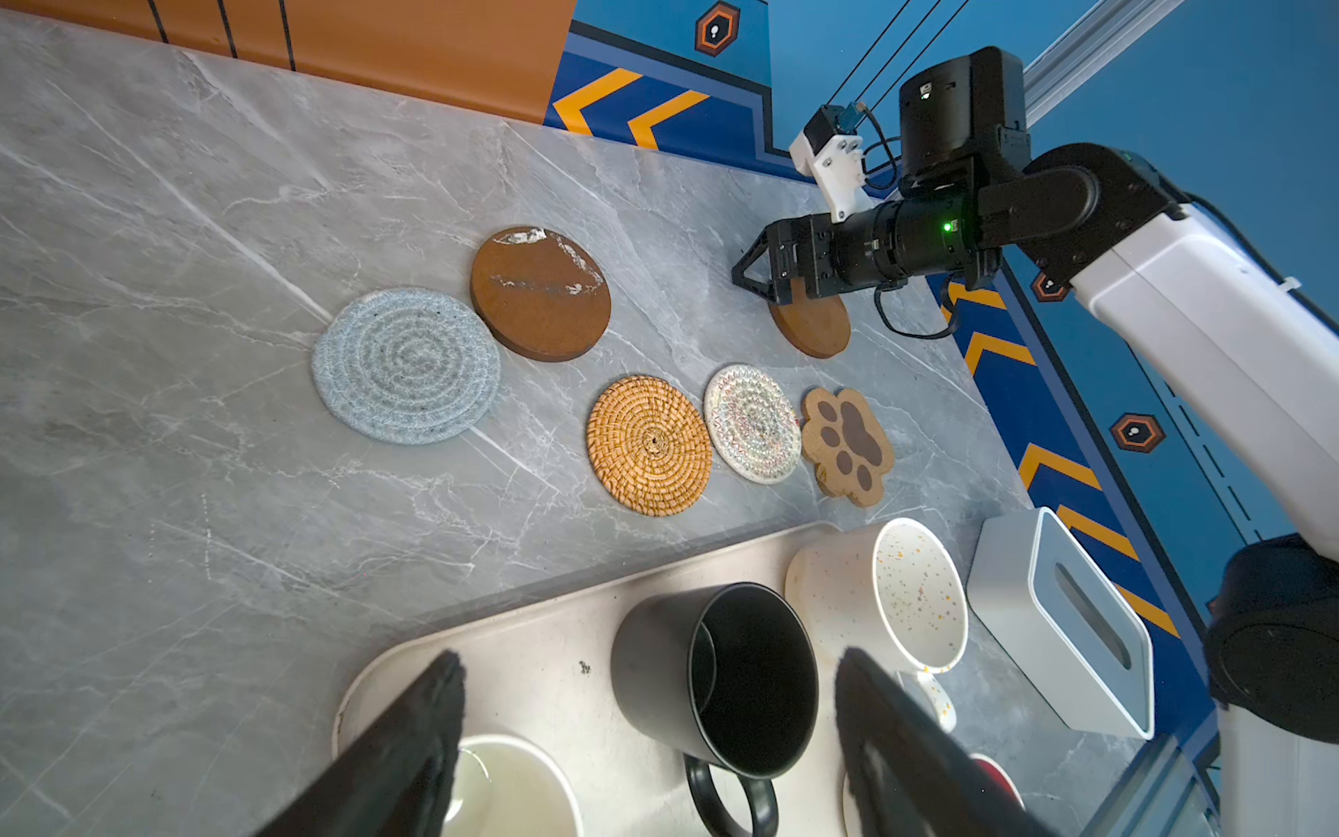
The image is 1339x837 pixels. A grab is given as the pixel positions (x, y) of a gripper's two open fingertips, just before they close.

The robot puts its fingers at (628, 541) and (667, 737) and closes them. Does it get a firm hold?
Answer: No

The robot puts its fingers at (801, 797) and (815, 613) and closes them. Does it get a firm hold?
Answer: No

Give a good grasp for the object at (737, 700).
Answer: [[683, 583], [715, 785]]

